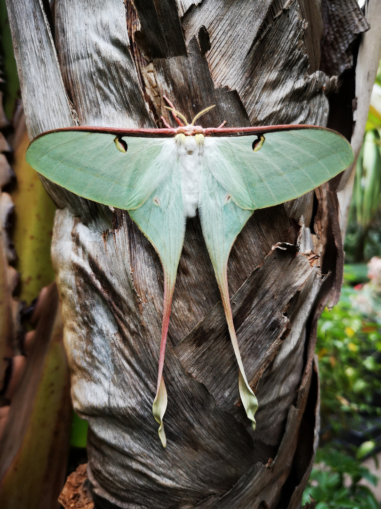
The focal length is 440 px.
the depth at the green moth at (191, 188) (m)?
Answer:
0.150 m
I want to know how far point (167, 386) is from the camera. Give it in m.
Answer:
0.148 m
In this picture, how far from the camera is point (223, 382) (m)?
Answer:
0.148 m
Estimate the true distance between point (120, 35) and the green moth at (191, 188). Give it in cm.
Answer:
5.9 cm
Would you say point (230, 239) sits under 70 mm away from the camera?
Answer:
no
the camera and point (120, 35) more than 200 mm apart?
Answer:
no
